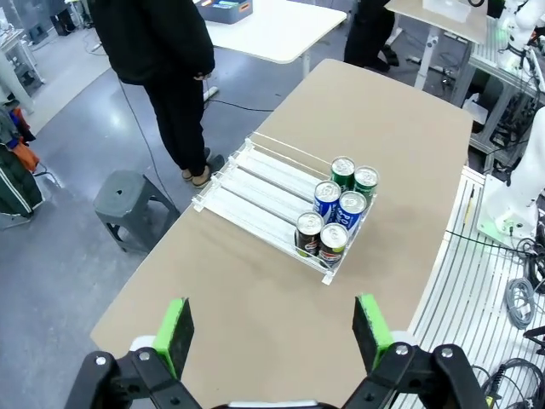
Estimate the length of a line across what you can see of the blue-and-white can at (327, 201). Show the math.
Physical size ≈ 4.6 cm
Edge pixels: (314, 199), (337, 204)
Size in pixels = √((337 - 314)² + (204 - 199)²) = 24 px
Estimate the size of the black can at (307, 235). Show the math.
Physical size ≈ 9.2 cm
Edge pixels: (303, 256), (312, 212)
Size in pixels = √((312 - 303)² + (256 - 212)²) = 45 px
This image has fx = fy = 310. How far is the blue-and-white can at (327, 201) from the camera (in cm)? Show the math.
Distance = focal length × physical size / size in pixels = 310 × 4.6 / 24 = 59.4 cm
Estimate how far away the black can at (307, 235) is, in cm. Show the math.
Distance = focal length × physical size / size in pixels = 310 × 9.2 / 45 = 63.4 cm
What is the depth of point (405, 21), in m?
3.059
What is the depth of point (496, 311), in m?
0.674
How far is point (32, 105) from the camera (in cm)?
263.3
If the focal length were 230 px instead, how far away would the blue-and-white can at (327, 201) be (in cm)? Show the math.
Distance = focal length × physical size / size in pixels = 230 × 4.6 / 24 = 44.1 cm
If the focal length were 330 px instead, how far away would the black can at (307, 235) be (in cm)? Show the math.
Distance = focal length × physical size / size in pixels = 330 × 9.2 / 45 = 67.5 cm
